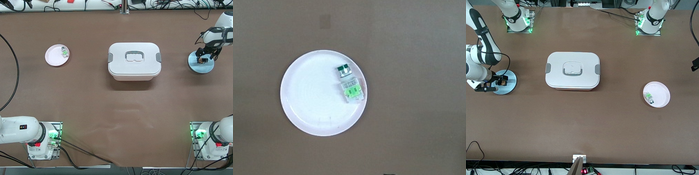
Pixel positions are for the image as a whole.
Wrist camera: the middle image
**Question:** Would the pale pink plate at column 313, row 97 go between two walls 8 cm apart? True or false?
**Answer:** false

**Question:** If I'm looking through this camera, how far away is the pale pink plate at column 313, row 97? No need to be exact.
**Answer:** 0.58 m

